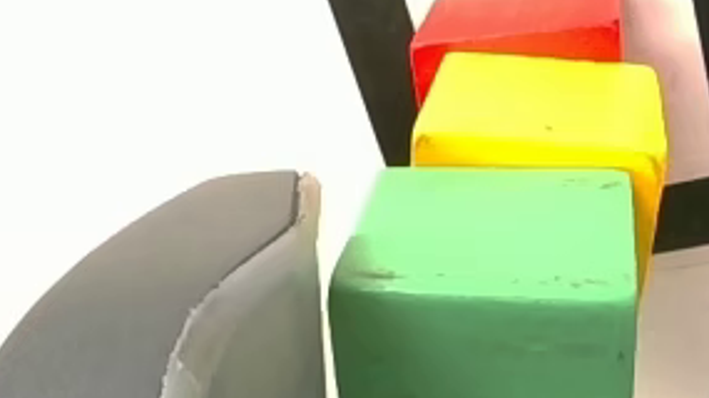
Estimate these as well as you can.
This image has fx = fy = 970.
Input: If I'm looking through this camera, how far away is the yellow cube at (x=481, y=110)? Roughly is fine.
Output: 0.16 meters
